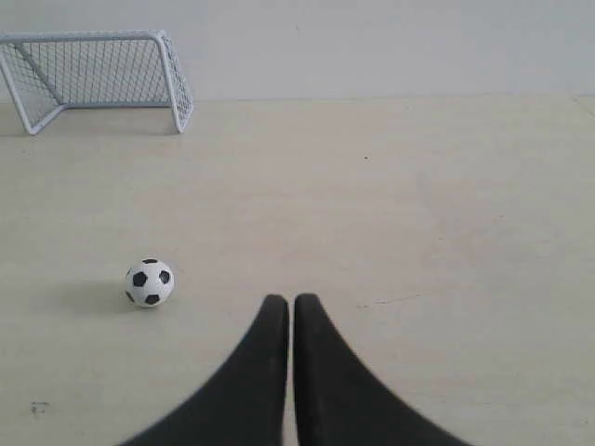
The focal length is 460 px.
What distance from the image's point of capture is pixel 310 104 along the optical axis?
0.659 meters

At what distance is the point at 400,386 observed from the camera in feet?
0.968

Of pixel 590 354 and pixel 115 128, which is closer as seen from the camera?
pixel 590 354

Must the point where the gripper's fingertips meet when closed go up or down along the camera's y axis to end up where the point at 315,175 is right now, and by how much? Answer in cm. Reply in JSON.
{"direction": "up", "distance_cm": 6.3}

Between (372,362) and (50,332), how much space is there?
234mm

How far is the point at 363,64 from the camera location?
25.09 inches

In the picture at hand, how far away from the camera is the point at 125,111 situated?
660 millimetres

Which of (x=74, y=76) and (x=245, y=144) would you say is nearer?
(x=245, y=144)

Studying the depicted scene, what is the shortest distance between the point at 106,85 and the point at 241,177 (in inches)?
11.50

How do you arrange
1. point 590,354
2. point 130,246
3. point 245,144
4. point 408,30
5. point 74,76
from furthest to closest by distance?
point 74,76
point 408,30
point 245,144
point 130,246
point 590,354

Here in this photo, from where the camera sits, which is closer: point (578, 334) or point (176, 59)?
point (578, 334)

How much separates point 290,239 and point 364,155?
0.170 meters

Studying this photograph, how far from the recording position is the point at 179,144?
0.571 m

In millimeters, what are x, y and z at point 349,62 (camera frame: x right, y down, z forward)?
(73, -195, 636)

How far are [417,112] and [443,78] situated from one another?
0.232ft

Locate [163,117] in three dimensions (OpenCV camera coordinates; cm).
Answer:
(-18.5, -12.0, 64.0)

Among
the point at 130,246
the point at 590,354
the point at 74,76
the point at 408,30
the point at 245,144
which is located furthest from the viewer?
the point at 74,76

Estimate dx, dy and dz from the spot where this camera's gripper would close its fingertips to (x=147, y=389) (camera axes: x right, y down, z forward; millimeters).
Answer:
(-96, 89, 179)

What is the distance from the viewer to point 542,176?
486mm

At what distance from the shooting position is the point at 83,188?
49.7 cm

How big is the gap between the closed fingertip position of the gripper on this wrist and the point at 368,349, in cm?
21.5

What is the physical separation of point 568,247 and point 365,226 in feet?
0.563

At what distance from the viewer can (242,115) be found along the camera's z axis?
63.7 centimetres

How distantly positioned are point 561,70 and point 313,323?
0.678 m

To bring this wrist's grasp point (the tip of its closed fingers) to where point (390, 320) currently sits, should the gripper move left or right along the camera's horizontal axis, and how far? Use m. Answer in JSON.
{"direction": "right", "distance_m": 0.069}

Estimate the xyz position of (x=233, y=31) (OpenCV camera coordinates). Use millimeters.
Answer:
(-83, -231, 616)

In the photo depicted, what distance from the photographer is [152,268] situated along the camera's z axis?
34.2 cm
